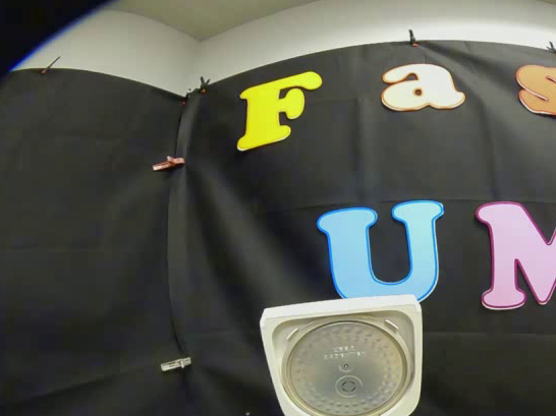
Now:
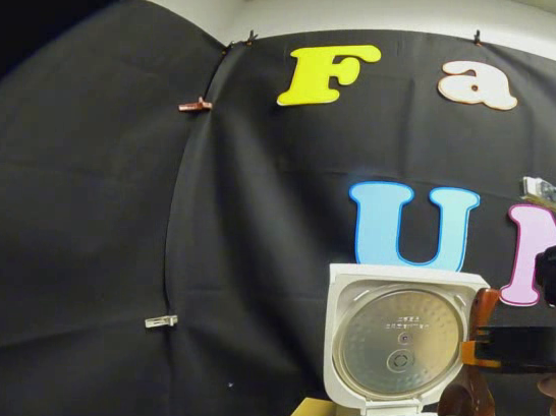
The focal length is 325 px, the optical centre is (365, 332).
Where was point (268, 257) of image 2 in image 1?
[258, 296]
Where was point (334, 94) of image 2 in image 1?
[286, 129]
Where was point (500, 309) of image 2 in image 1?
[486, 315]
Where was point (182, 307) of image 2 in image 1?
[193, 349]
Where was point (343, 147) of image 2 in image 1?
[304, 181]
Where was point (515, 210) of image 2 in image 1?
[483, 210]
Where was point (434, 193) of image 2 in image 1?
[396, 210]
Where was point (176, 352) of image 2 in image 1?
[194, 389]
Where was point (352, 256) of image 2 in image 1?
[331, 285]
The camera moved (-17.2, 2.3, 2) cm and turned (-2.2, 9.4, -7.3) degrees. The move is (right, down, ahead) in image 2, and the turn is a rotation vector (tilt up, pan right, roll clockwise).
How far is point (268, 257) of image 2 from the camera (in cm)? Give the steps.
Match in image 1: (258, 296)
Lens distortion: too large to triangulate
Estimated depth ≈ 80.3 cm
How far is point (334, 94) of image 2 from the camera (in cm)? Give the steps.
Match in image 1: (286, 129)
Lens distortion: too large to triangulate
Estimated depth ≈ 66.8 cm
